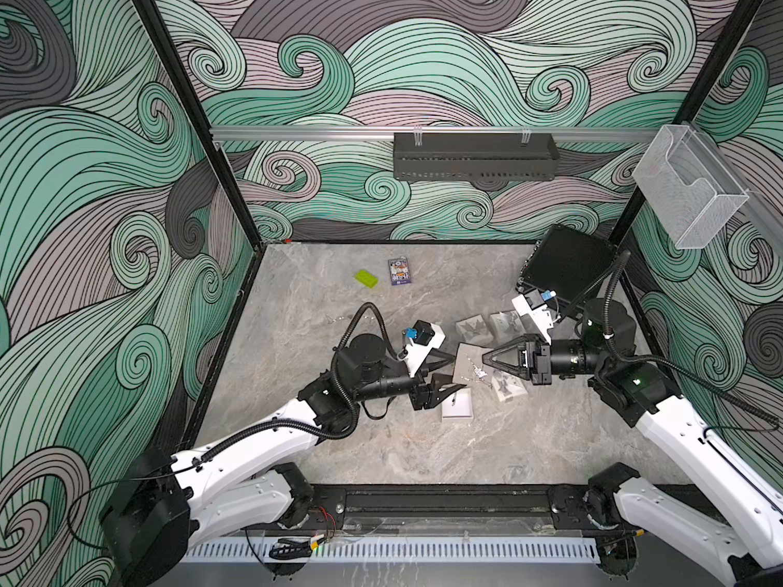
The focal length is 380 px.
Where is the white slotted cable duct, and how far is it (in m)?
(561, 549), 0.713 m
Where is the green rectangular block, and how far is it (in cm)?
(363, 276), 112.5 cm
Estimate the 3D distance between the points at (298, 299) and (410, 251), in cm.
37.7
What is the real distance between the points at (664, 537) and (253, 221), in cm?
124.8
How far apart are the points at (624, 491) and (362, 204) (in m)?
0.95
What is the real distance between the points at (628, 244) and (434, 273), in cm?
63.2
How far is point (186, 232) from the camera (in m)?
0.92
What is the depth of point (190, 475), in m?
0.43
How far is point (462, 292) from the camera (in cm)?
110.9
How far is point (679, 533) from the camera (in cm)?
52.4
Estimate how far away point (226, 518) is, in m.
0.51
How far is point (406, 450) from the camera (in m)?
0.82
